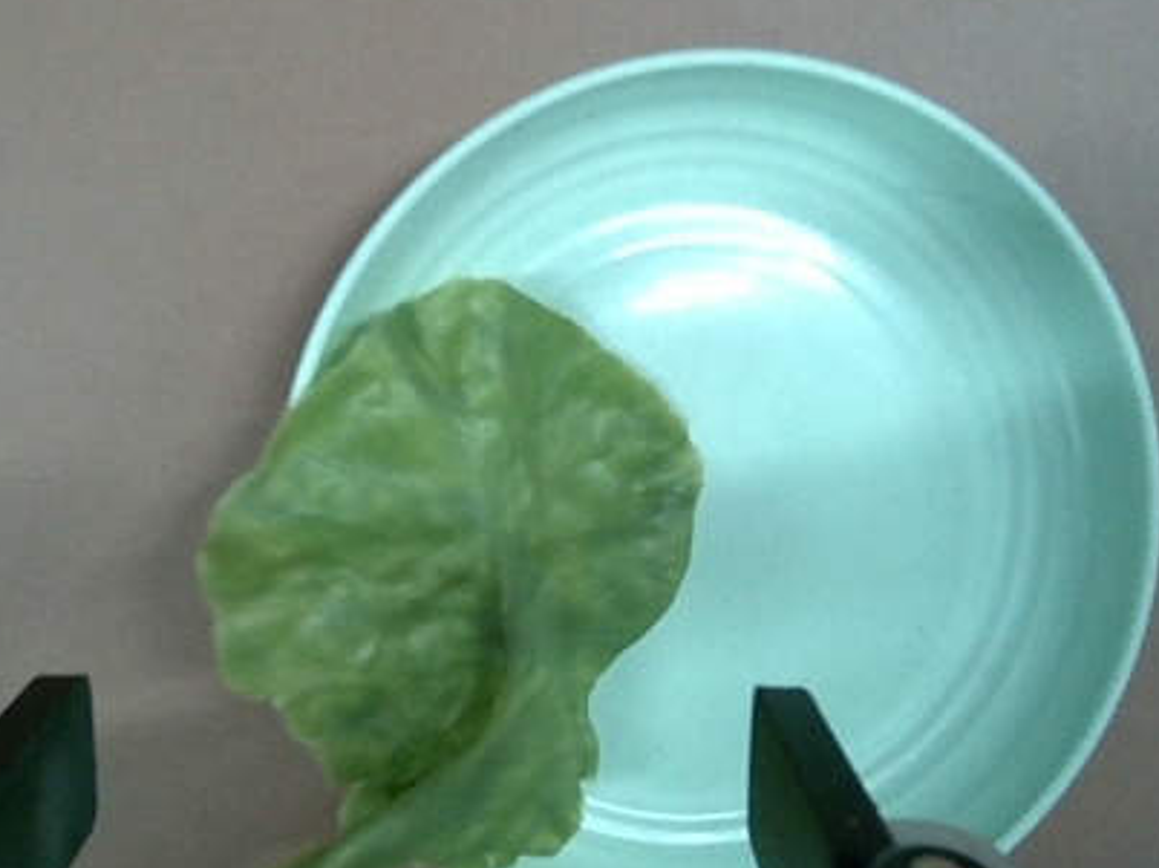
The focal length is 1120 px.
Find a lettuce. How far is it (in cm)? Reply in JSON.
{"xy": [456, 532], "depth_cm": 22.9}
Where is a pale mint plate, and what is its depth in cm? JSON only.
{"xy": [883, 333], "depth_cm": 26.9}
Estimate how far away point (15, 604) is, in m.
0.249
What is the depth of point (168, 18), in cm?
25.5
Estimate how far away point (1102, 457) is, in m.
0.259
